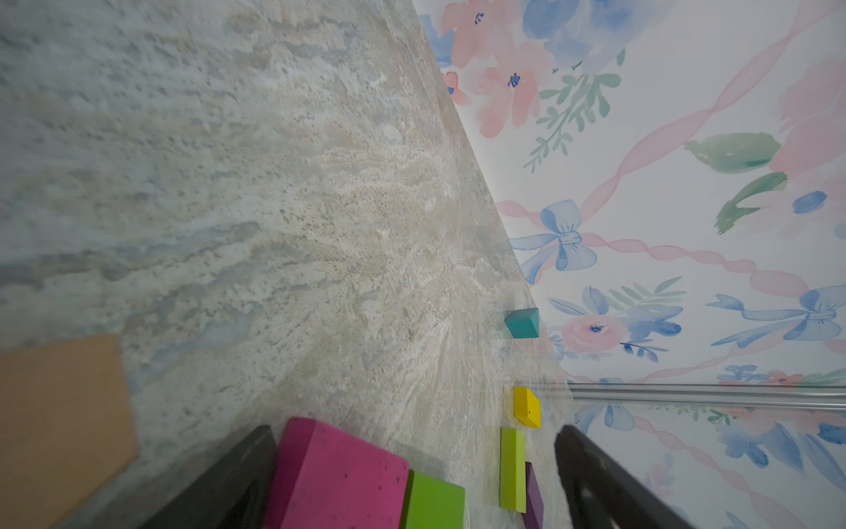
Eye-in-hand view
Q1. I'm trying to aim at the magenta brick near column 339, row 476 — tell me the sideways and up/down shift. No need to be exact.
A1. 27 millimetres left / 18 millimetres down.

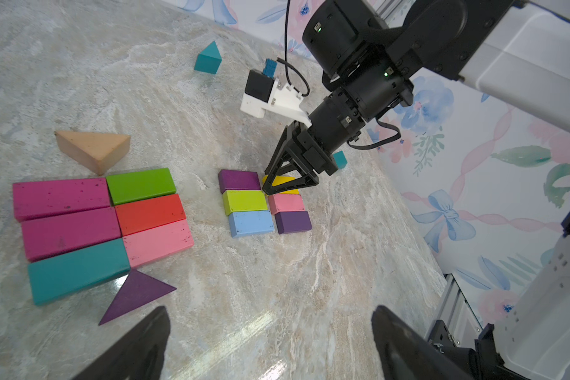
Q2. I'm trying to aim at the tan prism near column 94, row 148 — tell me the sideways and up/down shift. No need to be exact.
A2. 167 millimetres left / 33 millimetres up.

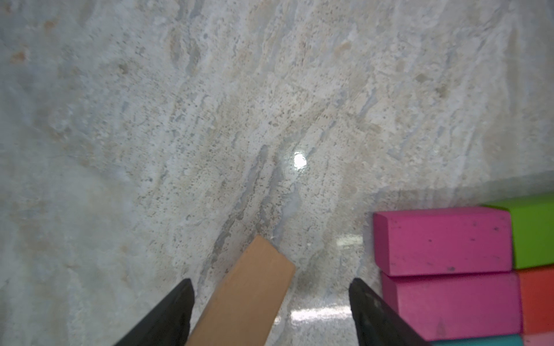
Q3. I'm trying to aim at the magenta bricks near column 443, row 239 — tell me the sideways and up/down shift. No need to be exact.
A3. 85 millimetres right / 18 millimetres up.

